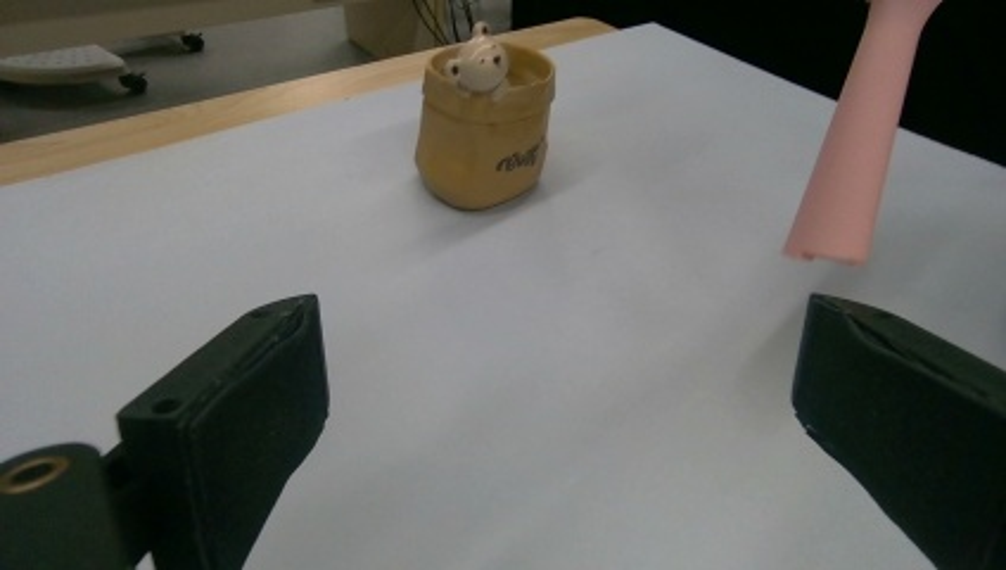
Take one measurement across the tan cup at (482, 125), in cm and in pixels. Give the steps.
Real span ≈ 7.4 cm
Endpoints: (424, 119), (547, 132)
Apparent span = √((547 − 424)² + (132 − 119)²) = 124 px
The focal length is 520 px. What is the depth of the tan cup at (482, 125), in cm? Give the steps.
Distance = focal length × real span ÷ apparent span = 520 × 7.4 ÷ 124 = 31.0 cm
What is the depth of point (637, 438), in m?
0.225
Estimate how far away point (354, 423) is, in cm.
21.8
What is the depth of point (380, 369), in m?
0.238
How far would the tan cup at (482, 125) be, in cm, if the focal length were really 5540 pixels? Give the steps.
Distance = focal length × real span ÷ apparent span = 5540 × 7.4 ÷ 124 = 330.6 cm
